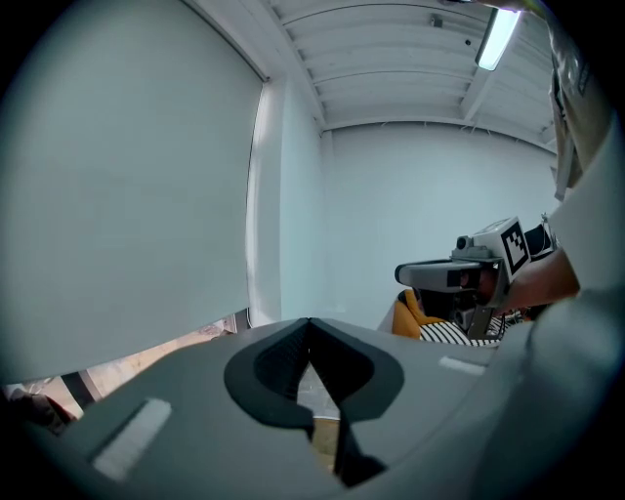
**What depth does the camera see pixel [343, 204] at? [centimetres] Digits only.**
164.1

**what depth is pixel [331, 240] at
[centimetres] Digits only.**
168.4

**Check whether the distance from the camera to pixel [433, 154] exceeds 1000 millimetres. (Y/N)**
Y.

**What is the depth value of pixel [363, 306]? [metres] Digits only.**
1.576

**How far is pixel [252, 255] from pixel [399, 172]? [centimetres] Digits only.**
174.1

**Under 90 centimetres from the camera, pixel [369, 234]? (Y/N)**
N.

